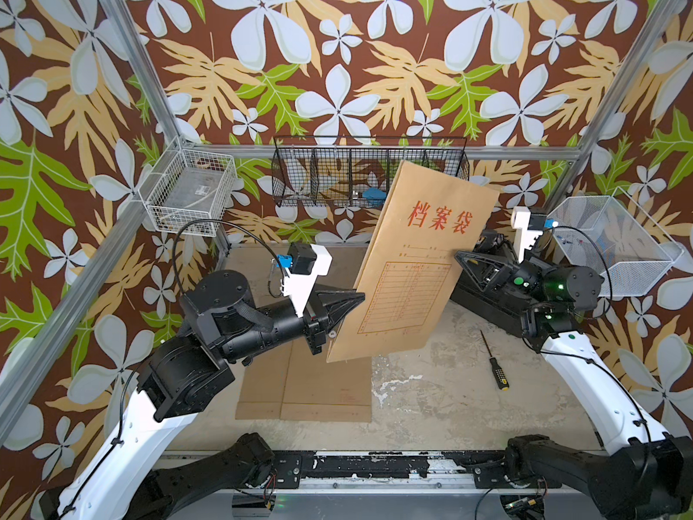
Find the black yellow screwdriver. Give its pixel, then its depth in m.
(500, 377), 0.880 m
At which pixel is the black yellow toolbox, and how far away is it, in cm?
(499, 306), 92.1 cm
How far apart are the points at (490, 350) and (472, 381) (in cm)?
11.9
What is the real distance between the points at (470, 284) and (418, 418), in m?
0.473
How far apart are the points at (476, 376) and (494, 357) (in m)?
0.080
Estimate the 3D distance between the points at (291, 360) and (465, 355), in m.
0.517
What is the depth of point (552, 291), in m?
0.513
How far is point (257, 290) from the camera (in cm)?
109.7
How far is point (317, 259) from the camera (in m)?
0.382
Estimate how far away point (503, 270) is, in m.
0.508
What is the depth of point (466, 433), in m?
0.815
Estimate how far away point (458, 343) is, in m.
0.974
